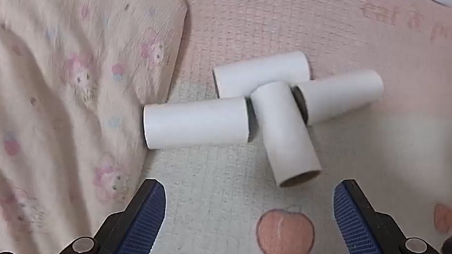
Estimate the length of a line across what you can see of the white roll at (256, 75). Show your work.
True span ≈ 10.3 cm
Endpoints: (215, 85), (308, 64)
Span in the image = √((308 − 215)² + (85 − 64)²) = 95 px
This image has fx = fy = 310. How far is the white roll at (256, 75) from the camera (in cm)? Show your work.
Depth = focal length × true span / span in the image = 310 × 10.3 / 95 = 33.6 cm
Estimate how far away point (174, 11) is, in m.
0.31
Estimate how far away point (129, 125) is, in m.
0.26
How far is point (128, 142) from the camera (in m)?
0.25
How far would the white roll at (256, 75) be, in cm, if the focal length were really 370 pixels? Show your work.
Depth = focal length × true span / span in the image = 370 × 10.3 / 95 = 40.1 cm
